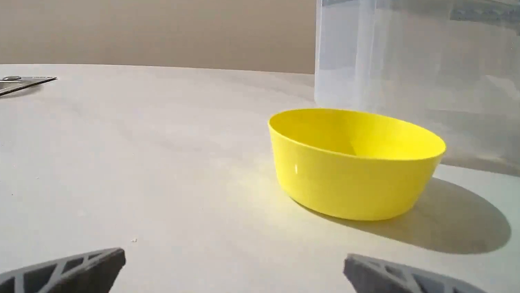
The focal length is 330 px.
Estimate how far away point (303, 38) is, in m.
1.122
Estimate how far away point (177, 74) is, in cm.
79.2
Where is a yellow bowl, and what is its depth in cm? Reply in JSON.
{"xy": [353, 173], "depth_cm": 17.9}
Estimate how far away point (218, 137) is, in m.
0.349
